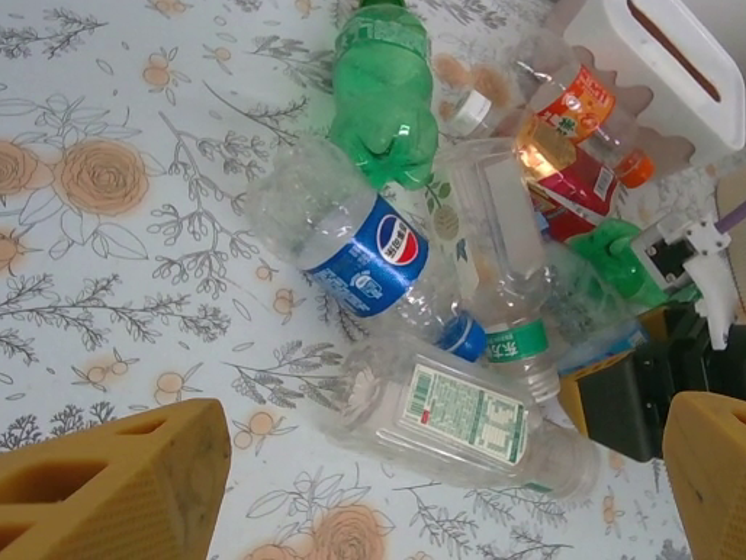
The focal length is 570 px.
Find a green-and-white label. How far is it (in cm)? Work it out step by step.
Position in the image: (472, 415)
Edges: (457, 441), (479, 386)
Size in the image = √((479 - 457)² + (441 - 386)²) = 59 px
Real size ≈ 2.9 cm
Depth = focal length × real size / size in the image = 570 × 2.9 / 59 = 28.0 cm
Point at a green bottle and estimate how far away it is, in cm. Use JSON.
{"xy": [385, 125], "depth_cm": 30.6}
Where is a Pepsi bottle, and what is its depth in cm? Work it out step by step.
Position in the image: (317, 212)
Edges: (336, 296), (408, 224)
Size in the image = √((408 - 336)² + (296 - 224)²) = 102 px
Real size ≈ 5.2 cm
Depth = focal length × real size / size in the image = 570 × 5.2 / 102 = 29.1 cm
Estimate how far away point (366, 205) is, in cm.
28.3
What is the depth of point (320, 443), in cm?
29.3
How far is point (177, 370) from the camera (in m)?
0.266
